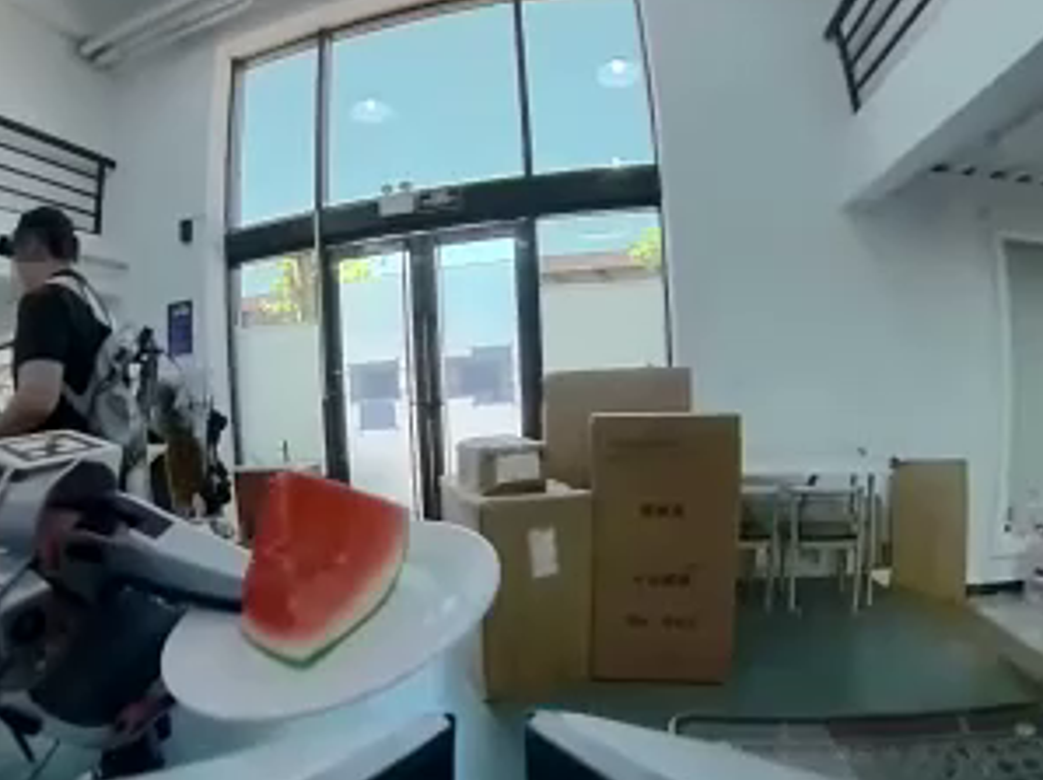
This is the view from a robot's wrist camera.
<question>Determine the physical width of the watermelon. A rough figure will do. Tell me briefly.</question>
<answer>Looks like 6 cm.</answer>
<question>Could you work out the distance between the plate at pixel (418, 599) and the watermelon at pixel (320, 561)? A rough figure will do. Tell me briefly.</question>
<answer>Estimated: 4 cm.</answer>
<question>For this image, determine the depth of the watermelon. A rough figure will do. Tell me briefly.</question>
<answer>20 cm.</answer>
